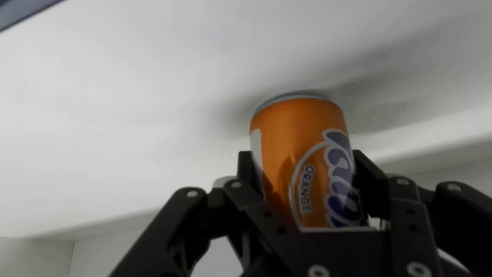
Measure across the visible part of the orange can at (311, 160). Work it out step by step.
Real size ~ 4.9 cm
Opposite edges: (257, 167), (353, 156)
Size in pixels = sqrt((353 - 257)**2 + (167 - 156)**2) = 97 px
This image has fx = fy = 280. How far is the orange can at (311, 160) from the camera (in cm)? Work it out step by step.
Depth = focal length * real size / size in pixels = 280 * 4.9 / 97 = 14.1 cm
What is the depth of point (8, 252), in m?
0.36
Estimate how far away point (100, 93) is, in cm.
13.3
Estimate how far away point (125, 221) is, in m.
0.36
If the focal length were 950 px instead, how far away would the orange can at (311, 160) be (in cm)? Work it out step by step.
Depth = focal length * real size / size in pixels = 950 * 4.9 / 97 = 48.0 cm
